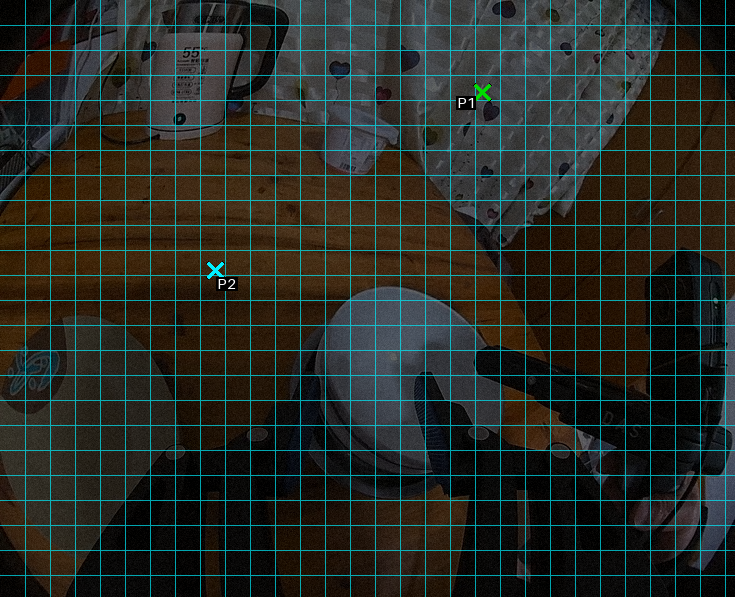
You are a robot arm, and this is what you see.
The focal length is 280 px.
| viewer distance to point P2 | 21.7 cm |
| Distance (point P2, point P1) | 68.5 cm |
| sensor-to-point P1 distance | 48.5 cm |
